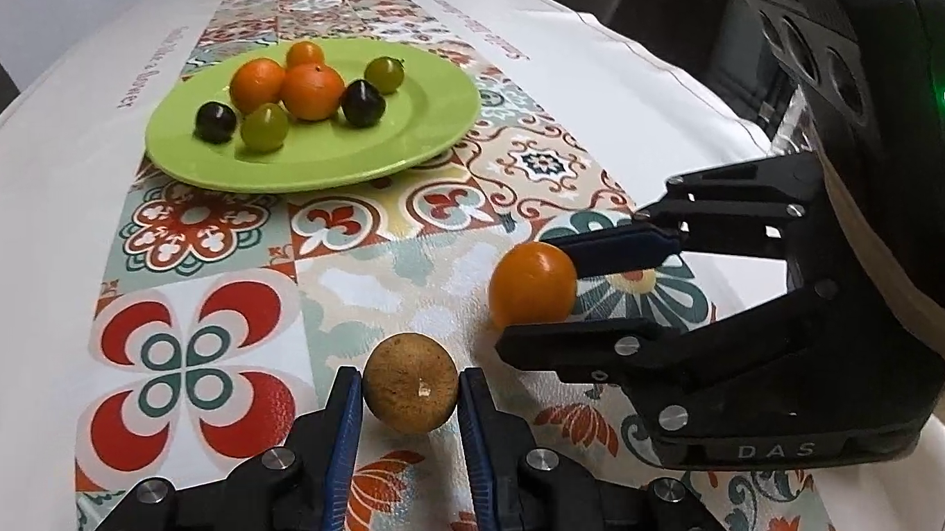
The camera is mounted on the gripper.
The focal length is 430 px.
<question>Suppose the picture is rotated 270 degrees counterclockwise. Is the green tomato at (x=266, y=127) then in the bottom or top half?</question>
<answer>top</answer>
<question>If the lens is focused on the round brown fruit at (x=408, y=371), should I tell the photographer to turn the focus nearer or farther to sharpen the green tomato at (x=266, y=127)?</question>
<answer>farther</answer>
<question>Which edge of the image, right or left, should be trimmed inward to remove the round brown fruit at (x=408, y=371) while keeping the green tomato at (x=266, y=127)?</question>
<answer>right</answer>
